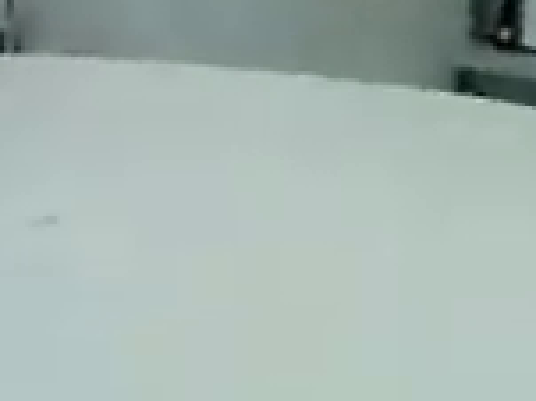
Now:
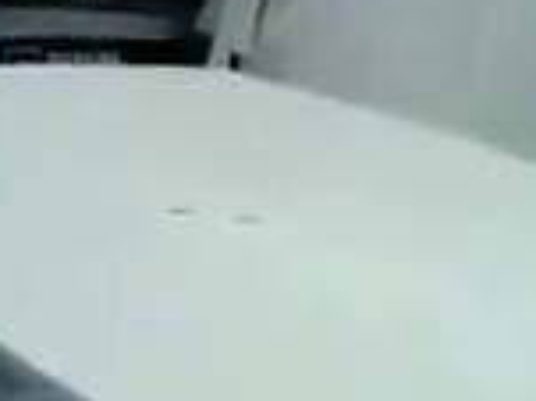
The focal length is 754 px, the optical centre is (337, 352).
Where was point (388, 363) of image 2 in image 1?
out of view
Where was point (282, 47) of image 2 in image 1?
[34, 16]
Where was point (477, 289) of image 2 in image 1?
out of view
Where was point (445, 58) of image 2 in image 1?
out of view
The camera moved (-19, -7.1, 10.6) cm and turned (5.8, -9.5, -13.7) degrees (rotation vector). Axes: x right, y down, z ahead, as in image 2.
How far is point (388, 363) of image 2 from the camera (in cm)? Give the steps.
Same point in image 1: out of view, so can't triangulate
Depth ≈ 26.4 cm
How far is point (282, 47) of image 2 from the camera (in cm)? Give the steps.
Same point in image 1: (34, 16)
Lens distortion: too large to triangulate
Depth ≈ 257.9 cm
